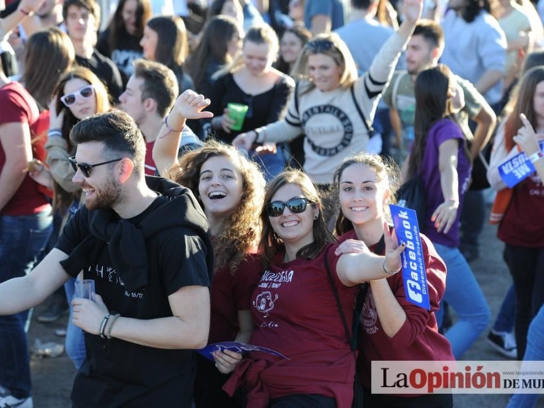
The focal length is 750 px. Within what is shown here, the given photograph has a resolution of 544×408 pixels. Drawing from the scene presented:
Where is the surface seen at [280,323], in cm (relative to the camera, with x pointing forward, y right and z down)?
(318, 4, 51)

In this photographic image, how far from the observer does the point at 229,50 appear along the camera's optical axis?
6.36m

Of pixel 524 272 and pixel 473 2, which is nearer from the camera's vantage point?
pixel 524 272

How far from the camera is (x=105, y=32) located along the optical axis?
7.08 meters

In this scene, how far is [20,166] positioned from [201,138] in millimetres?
1842

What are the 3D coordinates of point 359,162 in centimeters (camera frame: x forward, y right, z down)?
(345, 41, -19)

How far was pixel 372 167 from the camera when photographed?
3.43m

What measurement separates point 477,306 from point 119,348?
2.41 m

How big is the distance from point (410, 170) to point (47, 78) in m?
2.49

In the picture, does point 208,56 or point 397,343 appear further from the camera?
point 208,56

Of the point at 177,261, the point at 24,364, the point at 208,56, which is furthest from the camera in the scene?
the point at 208,56

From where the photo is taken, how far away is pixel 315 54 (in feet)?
16.8

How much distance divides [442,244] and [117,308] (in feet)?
7.54

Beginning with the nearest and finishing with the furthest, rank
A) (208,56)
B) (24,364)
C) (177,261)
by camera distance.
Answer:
(177,261) < (24,364) < (208,56)

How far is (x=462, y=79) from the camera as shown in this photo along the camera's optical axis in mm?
5075

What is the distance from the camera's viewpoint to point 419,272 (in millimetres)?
2748

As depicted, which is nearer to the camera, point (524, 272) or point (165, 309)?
point (165, 309)

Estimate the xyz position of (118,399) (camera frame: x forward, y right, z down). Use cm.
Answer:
(283, -58, 74)

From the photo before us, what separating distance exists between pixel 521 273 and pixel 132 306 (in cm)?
282

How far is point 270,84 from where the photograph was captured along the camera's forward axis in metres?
5.84

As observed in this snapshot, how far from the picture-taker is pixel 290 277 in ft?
10.5

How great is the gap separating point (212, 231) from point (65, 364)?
85.4 inches

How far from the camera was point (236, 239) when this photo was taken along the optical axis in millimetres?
3477
